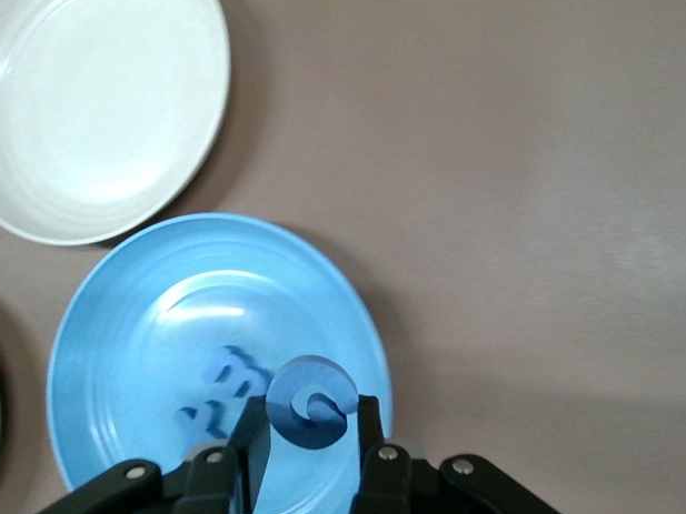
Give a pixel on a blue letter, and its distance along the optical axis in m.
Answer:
[311, 401], 0.142 m

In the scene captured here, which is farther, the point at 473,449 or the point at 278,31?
the point at 278,31

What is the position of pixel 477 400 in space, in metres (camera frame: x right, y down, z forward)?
(0.070, 0.075, 0.223)

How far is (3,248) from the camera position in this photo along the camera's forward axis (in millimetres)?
294

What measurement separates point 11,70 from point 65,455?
26.3 cm

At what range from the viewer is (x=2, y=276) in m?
0.293

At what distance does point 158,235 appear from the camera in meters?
0.244

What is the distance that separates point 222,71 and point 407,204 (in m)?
0.134

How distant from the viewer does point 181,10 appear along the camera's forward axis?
0.899 feet

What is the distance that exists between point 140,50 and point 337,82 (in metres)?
0.137

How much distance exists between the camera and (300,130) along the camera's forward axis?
254 millimetres

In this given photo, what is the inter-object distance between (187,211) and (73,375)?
11.9cm

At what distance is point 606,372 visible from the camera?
0.212 meters

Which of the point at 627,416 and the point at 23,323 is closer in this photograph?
the point at 627,416

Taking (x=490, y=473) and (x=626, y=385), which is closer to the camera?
(x=490, y=473)

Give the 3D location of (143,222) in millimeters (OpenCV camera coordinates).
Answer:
(-126, -22, 270)

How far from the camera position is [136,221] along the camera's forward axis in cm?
25.2

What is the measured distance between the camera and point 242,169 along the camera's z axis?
26.0cm
